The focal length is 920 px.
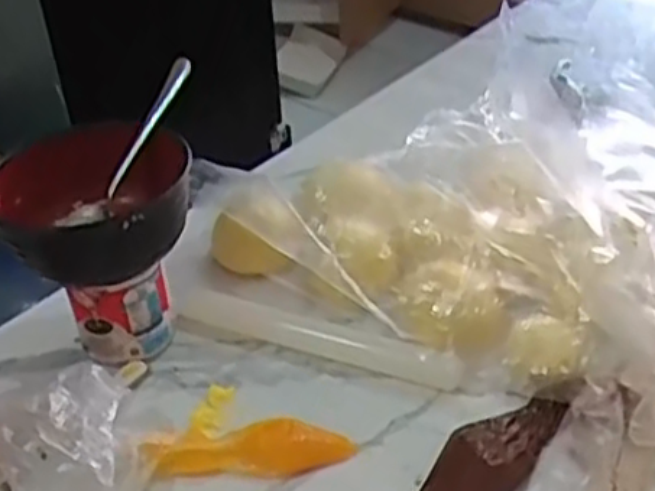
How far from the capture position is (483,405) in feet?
2.13

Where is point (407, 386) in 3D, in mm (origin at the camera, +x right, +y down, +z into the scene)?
(56, 99, 652)

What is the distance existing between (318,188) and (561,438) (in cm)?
26.7

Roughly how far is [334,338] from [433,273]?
87mm

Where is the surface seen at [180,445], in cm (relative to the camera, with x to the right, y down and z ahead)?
(-9.8, 13.3, 61.4)

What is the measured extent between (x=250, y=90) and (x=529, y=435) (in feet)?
4.63

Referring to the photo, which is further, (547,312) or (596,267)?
(547,312)

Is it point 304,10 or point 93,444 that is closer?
point 93,444

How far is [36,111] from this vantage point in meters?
1.58

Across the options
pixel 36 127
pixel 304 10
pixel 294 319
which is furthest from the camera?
pixel 304 10

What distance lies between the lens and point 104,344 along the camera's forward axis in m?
0.68

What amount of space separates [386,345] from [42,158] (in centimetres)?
27.9

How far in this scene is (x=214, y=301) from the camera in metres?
0.72

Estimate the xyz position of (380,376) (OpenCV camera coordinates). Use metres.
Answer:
(0.038, 0.094, 0.663)

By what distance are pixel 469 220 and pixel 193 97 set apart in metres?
1.32

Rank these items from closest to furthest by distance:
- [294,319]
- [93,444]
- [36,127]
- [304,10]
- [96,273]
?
1. [93,444]
2. [96,273]
3. [294,319]
4. [36,127]
5. [304,10]

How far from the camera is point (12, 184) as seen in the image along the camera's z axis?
661mm

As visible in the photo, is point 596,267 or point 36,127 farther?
point 36,127

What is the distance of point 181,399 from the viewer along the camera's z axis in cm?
65.7

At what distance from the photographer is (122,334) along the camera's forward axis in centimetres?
67.2

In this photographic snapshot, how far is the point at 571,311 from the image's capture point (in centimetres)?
62.5

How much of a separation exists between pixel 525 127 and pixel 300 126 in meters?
2.03

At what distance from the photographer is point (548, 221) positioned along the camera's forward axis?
0.65 m
